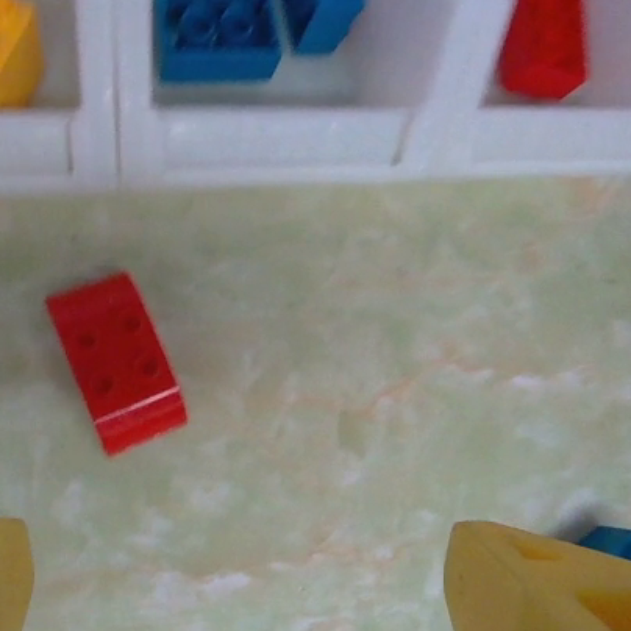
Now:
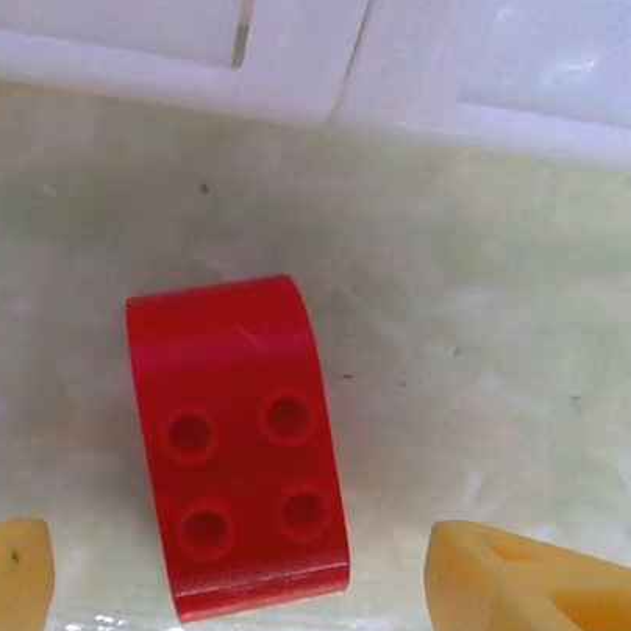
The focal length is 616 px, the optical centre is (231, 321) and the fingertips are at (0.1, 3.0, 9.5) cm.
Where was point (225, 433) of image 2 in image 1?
[103, 337]
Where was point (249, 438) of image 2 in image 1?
[115, 337]
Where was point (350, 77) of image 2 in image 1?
[120, 169]
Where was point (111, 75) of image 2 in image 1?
[17, 187]
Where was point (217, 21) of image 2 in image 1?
[58, 155]
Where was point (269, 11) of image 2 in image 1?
[79, 148]
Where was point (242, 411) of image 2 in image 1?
[109, 326]
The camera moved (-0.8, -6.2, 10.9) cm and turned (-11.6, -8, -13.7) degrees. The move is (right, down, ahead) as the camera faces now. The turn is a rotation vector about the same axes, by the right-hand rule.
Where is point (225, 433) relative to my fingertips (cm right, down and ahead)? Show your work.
Match in image 1: (103, 337)
Lens distortion: small
Without the rotation = (103, 337) rotated by (11.6, 8, 13.7) degrees = (203, 192)
Disparity in y = 192 − 433 = -241 px
Pixels from centre = 192 − 321 = -129 px
Depth = (focal length × move down − pixels from centre × move ahead) ÷ disparity = (616 × (-6.2) − (-129) × 10.9) ÷ (-241) = (-3819.2 − (-1406.1)) ÷ (-241) = -2413.1 ÷ (-241) = 10.0 cm
Right of the camera = (x − centre x) × depth ÷ focal length = (225 − 231) × 10.0 ÷ 616 = -0.1 cm
Down from the camera = (y − centre y) × depth ÷ focal length = (433 − 321) × 10.0 ÷ 616 = 1.8 cm
From the fingertips = (right, down, depth) − fingertips = (-0.1, 1.8, 10.0) − (0.1, 3.0, 9.5) = (-0.2, -1.2, 0.5) cm
Would closing now pinch that exact spot? maybe
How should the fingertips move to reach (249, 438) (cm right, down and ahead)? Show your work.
Match in image 1: (115, 337)
Lens distortion: small
Without the rotation = (115, 337) rotated by (11.6, 8, 13.7) degrees = (215, 195)
Disparity in y = 195 − 438 = -243 px
Pixels from centre = 195 − 321 = -126 px
Depth = (focal length × move down − pixels from centre × move ahead) ÷ disparity = (616 × (-6.2) − (-126) × 10.9) ÷ (-243) = (-3819.2 − (-1373.4)) ÷ (-243) = -2445.8 ÷ (-243) = 10.1 cm
Right of the camera = (x − centre x) × depth ÷ focal length = (249 − 231) × 10.1 ÷ 616 = 0.3 cm
Down from the camera = (y − centre y) × depth ÷ focal length = (438 − 321) × 10.1 ÷ 616 = 1.9 cm
From the fingertips = (right, down, depth) − fingertips = (0.3, 1.9, 10.1) − (0.1, 3.0, 9.5) = (0.2, -1.1, 0.6) cm
Would closing now pinch that exact spot? maybe
